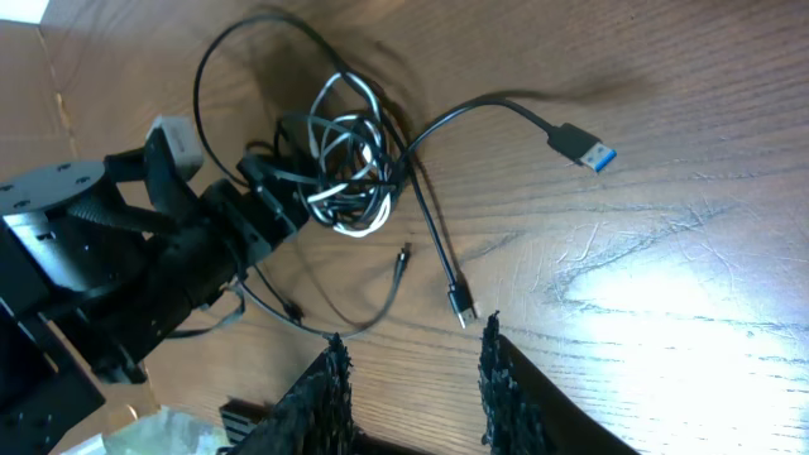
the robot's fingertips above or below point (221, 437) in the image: Above
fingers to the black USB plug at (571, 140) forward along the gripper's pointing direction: 0.171 meters
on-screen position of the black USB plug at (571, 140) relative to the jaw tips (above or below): Above
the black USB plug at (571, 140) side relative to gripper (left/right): Right
